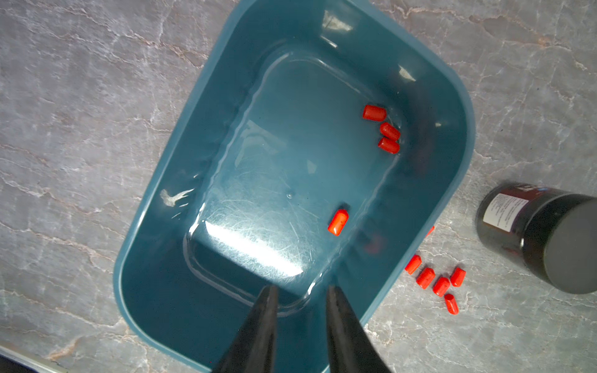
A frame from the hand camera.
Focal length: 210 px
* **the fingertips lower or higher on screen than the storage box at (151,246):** lower
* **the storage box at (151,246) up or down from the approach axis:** down
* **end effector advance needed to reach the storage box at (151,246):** 58 mm
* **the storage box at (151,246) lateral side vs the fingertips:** left
